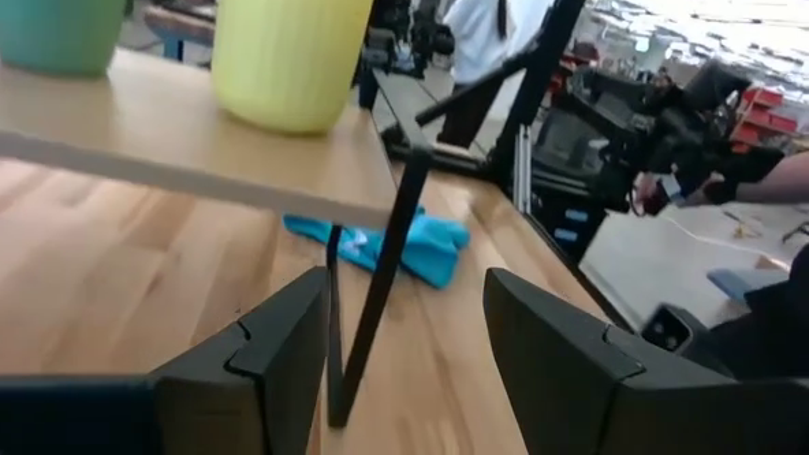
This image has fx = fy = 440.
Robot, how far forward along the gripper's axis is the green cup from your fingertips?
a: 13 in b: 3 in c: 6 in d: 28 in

c

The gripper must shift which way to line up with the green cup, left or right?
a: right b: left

b

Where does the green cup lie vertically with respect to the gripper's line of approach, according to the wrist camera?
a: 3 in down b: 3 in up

b

